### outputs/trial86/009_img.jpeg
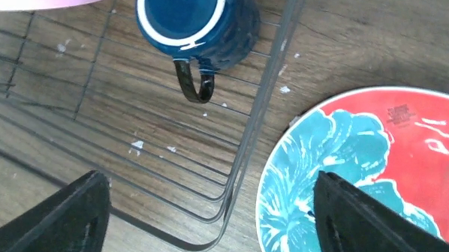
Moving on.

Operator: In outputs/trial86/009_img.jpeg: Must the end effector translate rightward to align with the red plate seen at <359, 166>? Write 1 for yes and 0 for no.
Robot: 1
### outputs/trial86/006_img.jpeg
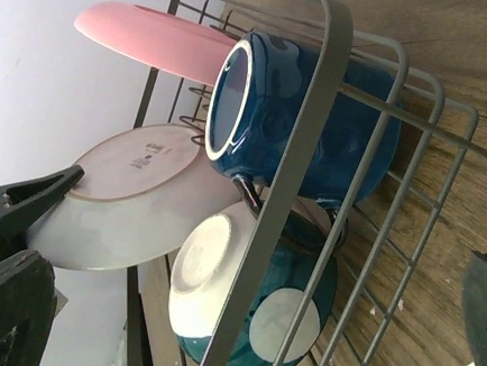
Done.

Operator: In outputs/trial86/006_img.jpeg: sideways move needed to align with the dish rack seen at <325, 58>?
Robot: Right: 21 millimetres.
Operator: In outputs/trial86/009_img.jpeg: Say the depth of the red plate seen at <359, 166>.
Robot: Approximately 250 millimetres.
